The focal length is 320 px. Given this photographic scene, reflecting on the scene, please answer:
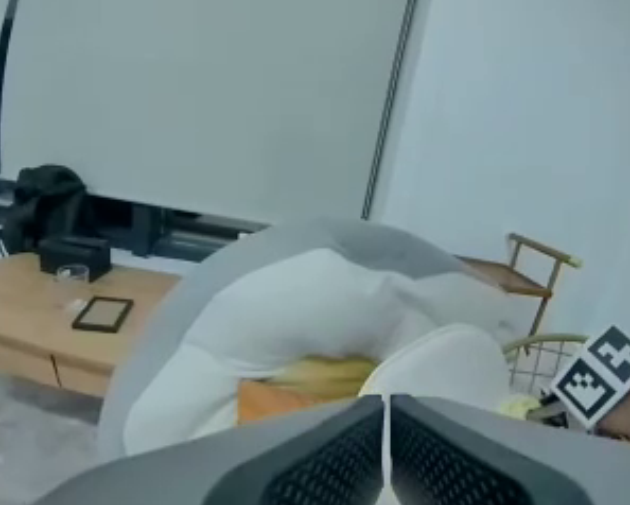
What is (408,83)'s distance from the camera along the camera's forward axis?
98.0cm

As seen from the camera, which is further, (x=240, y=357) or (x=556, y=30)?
(x=556, y=30)

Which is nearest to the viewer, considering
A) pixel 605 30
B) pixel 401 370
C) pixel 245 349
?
pixel 401 370

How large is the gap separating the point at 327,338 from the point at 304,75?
1006 mm

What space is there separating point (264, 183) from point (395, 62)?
68.4 centimetres

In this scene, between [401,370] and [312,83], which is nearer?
[401,370]

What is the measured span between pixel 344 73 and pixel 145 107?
775 mm

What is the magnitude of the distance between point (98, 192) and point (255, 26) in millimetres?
897

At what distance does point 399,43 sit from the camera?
1046 mm

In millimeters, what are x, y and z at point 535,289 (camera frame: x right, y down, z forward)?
(643, 120, 801)

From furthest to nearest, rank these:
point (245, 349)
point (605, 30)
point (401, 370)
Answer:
1. point (605, 30)
2. point (245, 349)
3. point (401, 370)

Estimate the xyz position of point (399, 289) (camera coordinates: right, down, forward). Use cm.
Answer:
(12.8, 5.8, 47.6)

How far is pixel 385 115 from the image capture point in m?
1.125

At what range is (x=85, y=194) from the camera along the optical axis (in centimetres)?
119.4

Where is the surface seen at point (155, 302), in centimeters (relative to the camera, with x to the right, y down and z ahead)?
(-44.9, 14.0, 88.8)

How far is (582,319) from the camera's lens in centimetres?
117.0

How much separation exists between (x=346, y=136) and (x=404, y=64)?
1.135ft

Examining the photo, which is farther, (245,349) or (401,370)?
(245,349)

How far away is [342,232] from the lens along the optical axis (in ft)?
1.715

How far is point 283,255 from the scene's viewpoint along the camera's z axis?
1.594ft

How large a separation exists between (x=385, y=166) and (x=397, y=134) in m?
0.132

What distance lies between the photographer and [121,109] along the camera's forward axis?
114.6cm

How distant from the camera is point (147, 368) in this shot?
478 millimetres
